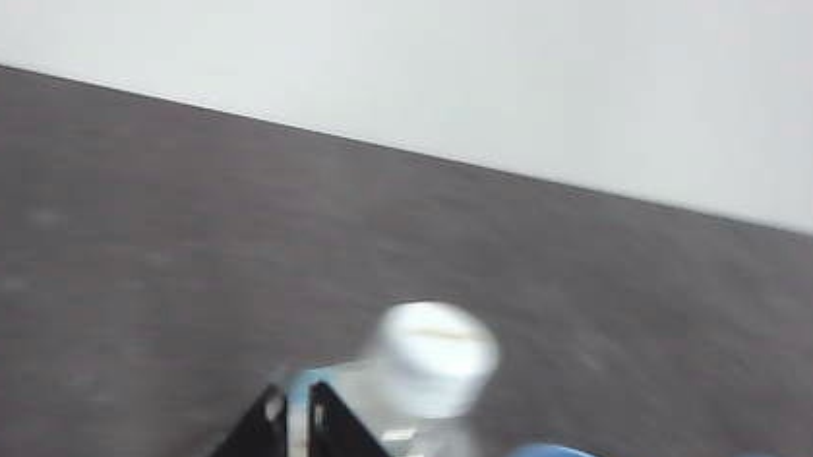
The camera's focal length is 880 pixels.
Question: I need the approach-axis distance from the fingertips to the bottle at [428, 359]. (in cm)
Answer: 10.7

Question: State whether the bottle at [428, 359] appears left or right of the gripper.
Answer: right

